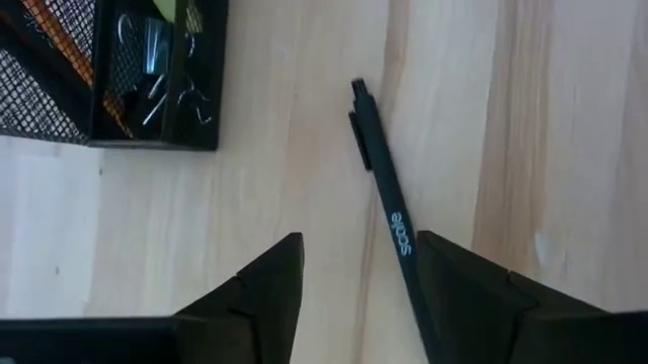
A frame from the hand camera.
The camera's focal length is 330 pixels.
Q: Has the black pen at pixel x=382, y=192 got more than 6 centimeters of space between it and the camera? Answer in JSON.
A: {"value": true}
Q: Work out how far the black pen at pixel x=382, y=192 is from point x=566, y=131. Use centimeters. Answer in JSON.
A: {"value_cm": 7.6}
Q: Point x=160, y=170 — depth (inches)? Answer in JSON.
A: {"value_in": 7.9}
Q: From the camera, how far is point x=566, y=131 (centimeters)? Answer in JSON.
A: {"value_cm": 12.6}
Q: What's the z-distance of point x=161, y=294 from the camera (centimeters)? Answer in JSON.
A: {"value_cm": 20.1}
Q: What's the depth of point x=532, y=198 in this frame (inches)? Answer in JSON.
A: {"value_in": 5.1}
